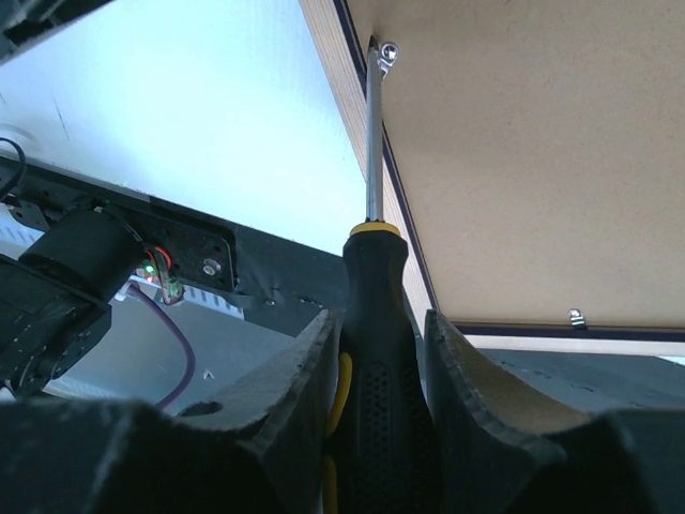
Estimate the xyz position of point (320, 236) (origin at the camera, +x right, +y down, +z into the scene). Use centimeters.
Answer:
(-1.6, -1.5, 31.6)

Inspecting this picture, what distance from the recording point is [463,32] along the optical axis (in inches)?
7.28

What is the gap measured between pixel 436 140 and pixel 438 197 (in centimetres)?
3.5

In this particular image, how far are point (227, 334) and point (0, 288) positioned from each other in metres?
0.20

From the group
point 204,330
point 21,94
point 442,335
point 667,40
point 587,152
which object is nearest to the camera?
point 442,335

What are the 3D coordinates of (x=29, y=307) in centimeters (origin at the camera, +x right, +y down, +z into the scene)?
(-19.4, 3.2, 30.0)

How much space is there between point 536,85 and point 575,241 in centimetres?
9.3

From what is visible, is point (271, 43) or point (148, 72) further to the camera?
point (148, 72)

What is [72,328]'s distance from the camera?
0.32 metres

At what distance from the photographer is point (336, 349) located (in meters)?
0.11

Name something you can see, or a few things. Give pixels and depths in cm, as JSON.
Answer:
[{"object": "small metal clip", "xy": [389, 49], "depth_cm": 20.1}, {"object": "black-and-yellow screwdriver", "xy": [377, 277], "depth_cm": 12.2}]

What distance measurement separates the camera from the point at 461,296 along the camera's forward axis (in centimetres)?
30.0

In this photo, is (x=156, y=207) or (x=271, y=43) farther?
(x=156, y=207)

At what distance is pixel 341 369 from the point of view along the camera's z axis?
0.09 metres

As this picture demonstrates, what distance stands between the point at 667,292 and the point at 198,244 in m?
0.32

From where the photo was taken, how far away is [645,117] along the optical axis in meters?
0.18

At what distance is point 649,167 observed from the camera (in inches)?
7.80

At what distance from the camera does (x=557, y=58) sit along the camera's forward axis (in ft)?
0.59
